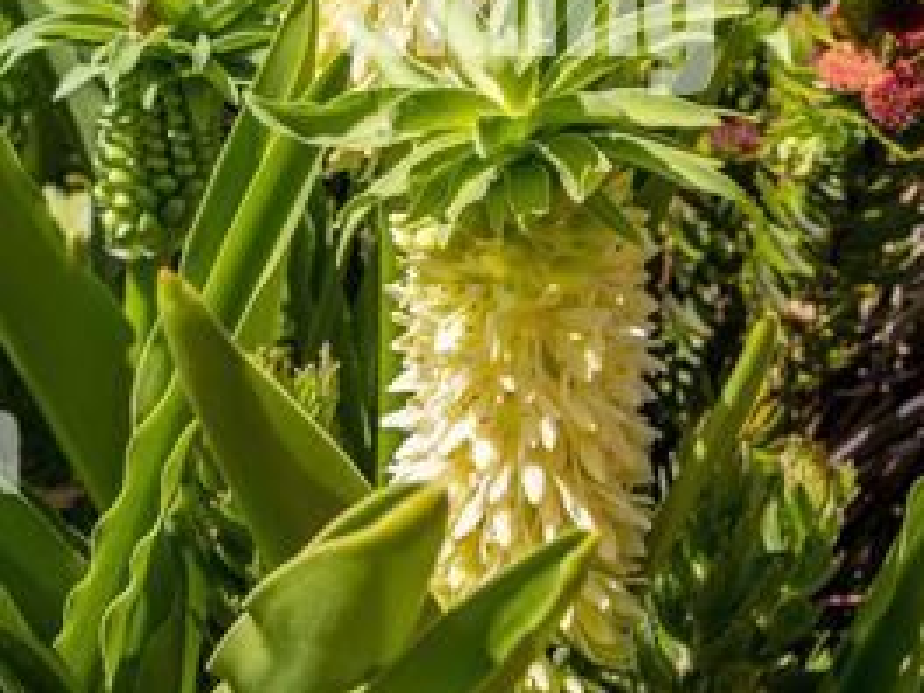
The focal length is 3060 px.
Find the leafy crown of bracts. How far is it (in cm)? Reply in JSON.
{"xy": [523, 96], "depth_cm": 105.4}
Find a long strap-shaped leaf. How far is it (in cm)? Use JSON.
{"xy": [225, 306], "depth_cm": 124.4}
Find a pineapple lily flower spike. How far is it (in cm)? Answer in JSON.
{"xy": [530, 271], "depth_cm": 107.2}
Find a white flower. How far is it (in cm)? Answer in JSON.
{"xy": [533, 414], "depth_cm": 108.6}
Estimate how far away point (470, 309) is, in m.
1.09
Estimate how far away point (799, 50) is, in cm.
150.9
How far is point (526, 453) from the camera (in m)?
1.09
